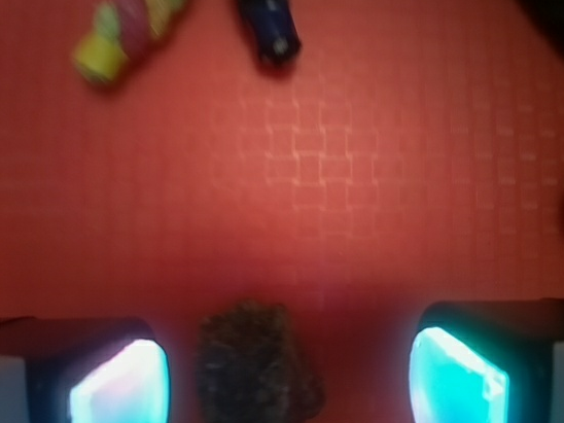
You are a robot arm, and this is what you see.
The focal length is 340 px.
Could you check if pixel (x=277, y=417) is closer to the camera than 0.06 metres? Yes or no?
No
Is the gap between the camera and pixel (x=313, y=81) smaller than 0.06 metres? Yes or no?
No
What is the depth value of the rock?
About 0.083 metres
